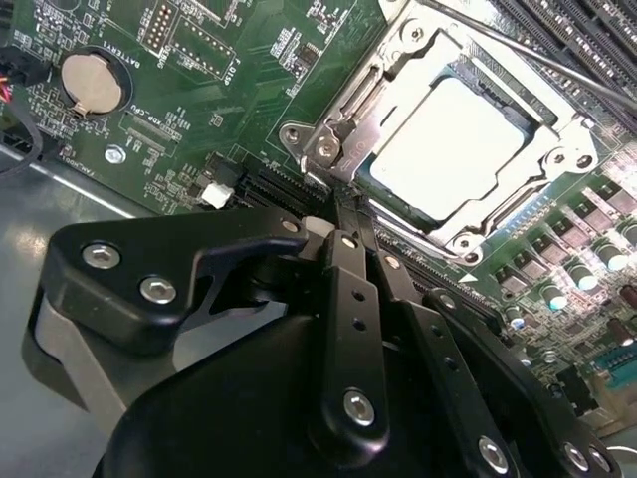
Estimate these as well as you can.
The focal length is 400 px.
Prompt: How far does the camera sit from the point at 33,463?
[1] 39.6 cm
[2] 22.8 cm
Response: 2

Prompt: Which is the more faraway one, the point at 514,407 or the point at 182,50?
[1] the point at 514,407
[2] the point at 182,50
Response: 2

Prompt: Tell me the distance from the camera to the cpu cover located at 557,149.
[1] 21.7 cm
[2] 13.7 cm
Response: 2

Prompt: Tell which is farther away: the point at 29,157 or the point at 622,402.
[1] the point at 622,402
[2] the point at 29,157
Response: 1

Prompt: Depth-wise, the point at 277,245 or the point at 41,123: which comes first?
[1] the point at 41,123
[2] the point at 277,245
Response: 2

